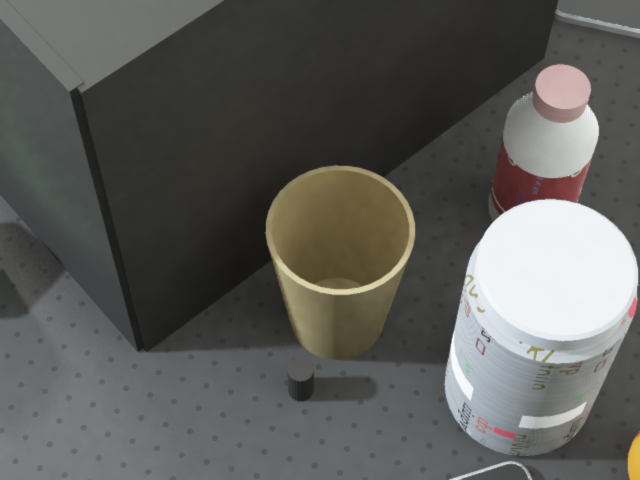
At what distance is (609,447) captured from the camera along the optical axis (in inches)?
30.05

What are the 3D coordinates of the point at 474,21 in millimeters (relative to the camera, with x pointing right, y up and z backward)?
(90, 127, -785)

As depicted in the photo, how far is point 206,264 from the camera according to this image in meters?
0.76

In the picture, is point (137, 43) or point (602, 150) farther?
point (602, 150)

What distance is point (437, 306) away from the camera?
80.7 cm

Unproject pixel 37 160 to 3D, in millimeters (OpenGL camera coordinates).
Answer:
(-146, 41, -698)

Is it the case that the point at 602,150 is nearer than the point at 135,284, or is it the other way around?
the point at 135,284

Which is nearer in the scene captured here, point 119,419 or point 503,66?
point 119,419

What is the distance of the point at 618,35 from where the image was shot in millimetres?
910

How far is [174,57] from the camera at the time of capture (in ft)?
1.96

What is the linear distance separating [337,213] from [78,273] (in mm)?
159

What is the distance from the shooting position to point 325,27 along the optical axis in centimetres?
67.1

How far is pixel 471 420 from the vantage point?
74.3 centimetres

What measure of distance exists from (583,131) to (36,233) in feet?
1.09

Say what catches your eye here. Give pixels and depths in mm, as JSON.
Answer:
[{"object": "bottle", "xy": [545, 142], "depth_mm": 746}, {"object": "cap", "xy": [300, 379], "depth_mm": 752}]

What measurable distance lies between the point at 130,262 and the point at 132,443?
12.1 cm

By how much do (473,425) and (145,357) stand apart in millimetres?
195

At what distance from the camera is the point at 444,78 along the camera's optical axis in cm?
81.2
